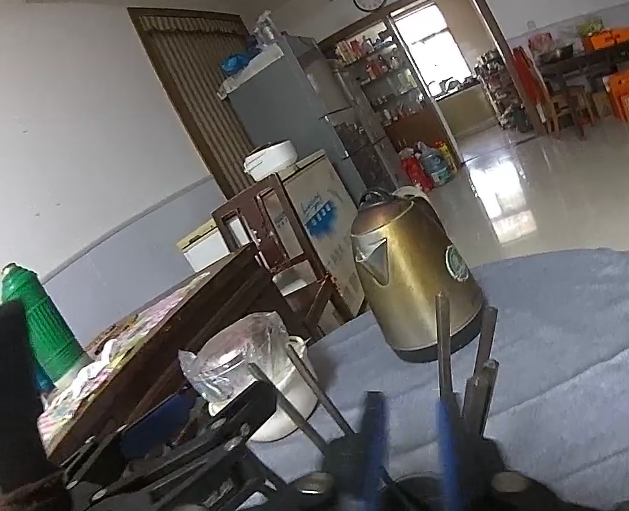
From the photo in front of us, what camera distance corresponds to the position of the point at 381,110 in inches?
177.14

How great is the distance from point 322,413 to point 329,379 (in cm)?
8.2

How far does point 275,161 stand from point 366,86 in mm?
2568

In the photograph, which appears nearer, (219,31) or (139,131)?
(139,131)

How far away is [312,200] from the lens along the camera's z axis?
2.317 m

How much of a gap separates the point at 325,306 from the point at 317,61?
7.811 ft

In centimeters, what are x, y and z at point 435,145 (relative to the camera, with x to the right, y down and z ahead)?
(128.1, -122.8, 428.5)

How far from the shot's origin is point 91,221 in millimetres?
1793

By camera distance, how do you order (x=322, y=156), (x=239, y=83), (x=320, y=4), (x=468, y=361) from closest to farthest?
1. (x=468, y=361)
2. (x=322, y=156)
3. (x=239, y=83)
4. (x=320, y=4)

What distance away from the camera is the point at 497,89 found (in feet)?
13.558

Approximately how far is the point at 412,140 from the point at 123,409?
437.9 cm

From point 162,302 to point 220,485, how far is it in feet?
3.166

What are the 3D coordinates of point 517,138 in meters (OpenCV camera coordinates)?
(2.218, -1.378, 4.102)

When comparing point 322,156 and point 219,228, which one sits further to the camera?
point 322,156

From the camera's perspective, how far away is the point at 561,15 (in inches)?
127.01

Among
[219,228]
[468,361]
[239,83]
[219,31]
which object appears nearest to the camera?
[468,361]

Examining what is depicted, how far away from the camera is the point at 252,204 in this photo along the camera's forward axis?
1.760 m

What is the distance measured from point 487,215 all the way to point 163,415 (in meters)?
2.719

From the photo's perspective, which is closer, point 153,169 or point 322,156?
point 153,169

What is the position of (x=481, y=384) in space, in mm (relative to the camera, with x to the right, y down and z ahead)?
(62, 48, 140)

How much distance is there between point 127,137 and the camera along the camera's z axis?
214.4 centimetres

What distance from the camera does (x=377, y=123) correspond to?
4006 mm

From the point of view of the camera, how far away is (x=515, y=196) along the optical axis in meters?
2.661
